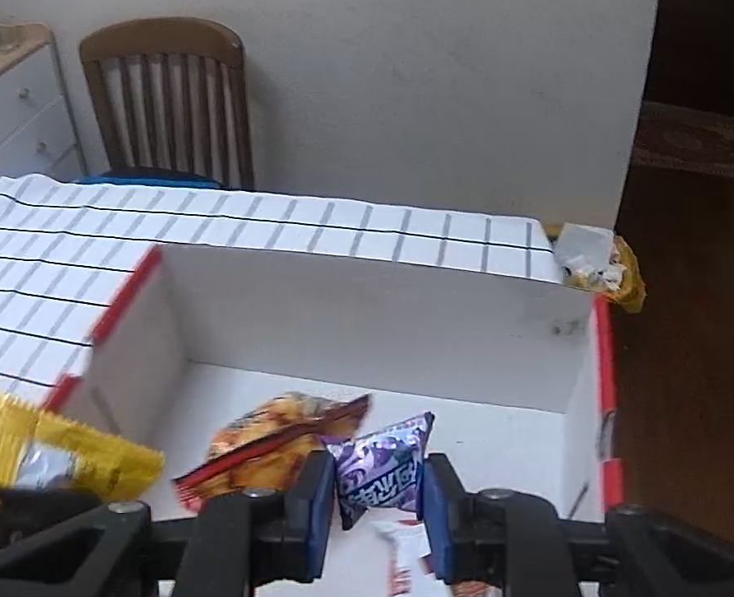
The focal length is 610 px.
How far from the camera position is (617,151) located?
1.187 m

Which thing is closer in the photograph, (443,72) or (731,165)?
(443,72)

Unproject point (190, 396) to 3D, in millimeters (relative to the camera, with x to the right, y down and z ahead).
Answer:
(-123, 67, 410)

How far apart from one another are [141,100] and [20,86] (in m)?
0.278

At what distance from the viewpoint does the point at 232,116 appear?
3.819 ft

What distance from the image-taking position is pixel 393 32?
1106mm

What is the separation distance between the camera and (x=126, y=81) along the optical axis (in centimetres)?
122.2

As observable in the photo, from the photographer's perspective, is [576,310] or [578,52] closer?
[576,310]

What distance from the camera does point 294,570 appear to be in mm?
89

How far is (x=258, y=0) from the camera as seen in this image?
109.3 cm

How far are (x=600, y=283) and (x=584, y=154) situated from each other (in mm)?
273

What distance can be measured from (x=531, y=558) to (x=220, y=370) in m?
0.375

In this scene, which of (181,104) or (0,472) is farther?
(181,104)

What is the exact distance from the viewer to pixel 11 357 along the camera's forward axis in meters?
0.445

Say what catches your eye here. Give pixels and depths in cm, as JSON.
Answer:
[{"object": "small purple packet", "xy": [380, 471], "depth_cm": 13.2}]

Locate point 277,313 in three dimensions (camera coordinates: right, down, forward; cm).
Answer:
(-5.6, 0.9, 38.4)

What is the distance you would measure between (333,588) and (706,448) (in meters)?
1.212

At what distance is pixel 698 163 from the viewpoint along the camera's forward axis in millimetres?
2178
